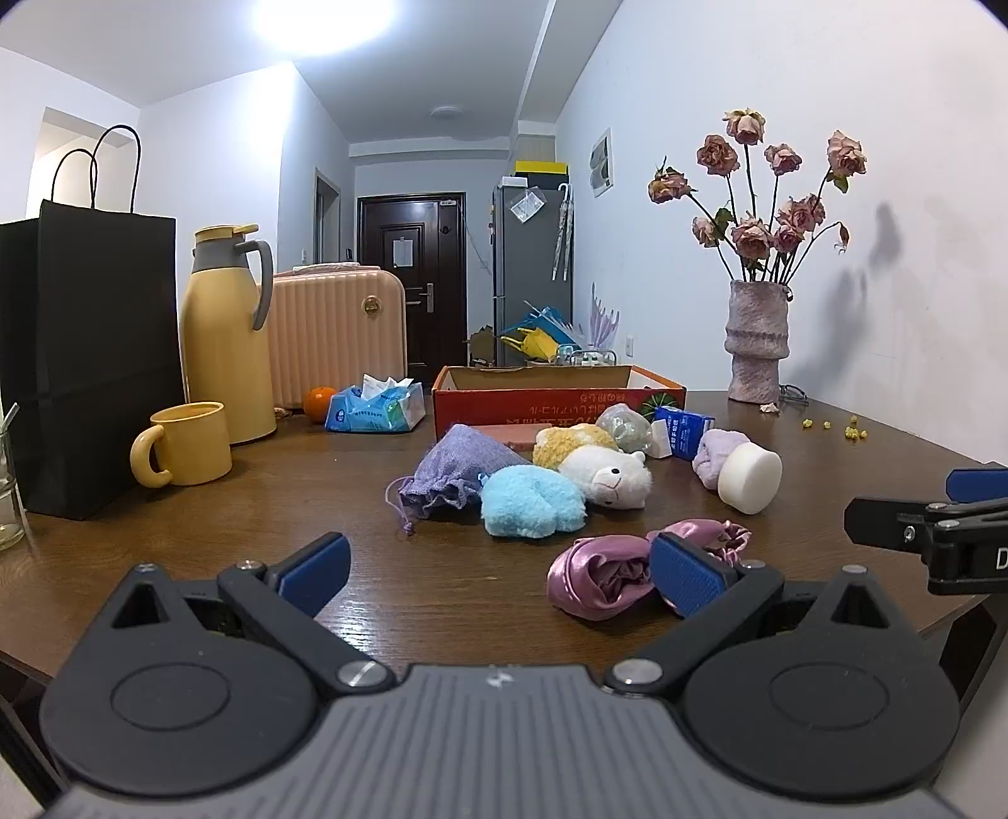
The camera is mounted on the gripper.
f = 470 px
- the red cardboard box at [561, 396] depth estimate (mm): 578
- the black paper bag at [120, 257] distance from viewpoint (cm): 39
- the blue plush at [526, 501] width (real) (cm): 8
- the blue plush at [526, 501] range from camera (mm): 355
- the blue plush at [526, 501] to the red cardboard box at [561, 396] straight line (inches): 10
